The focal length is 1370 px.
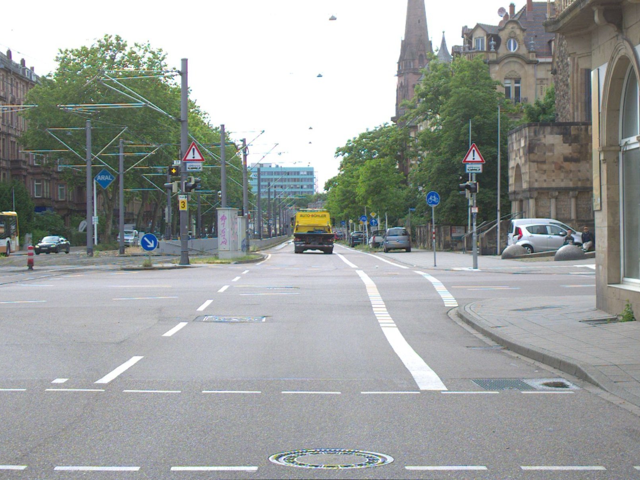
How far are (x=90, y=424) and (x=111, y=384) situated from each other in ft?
9.04

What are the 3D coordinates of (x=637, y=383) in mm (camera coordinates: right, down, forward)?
(2983, 1339, 12868)

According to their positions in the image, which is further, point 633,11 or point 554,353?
point 633,11

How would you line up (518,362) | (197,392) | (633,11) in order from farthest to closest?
(633,11), (518,362), (197,392)

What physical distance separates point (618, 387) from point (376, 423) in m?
3.22

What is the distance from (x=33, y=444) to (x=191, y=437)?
1.08m

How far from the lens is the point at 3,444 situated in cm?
910

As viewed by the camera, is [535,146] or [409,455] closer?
[409,455]

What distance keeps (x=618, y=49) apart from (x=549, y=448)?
42.0 ft

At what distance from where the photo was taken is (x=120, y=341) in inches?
698

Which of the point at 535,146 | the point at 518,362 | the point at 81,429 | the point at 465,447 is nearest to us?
the point at 465,447

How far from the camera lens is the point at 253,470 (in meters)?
8.29

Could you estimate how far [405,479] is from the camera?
8.03m

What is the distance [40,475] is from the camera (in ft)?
26.6

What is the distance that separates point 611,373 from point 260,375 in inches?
136

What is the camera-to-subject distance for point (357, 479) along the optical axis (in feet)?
26.2

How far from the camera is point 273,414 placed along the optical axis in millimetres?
10849

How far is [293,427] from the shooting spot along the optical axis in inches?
397

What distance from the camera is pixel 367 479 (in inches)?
314

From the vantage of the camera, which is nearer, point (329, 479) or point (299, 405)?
point (329, 479)

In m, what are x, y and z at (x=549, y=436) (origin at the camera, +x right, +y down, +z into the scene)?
(1.61, 1.38, 9.66)

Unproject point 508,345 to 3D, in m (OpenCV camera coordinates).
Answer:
(2.60, 1.44, 18.90)

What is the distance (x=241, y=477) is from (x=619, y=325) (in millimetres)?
12032
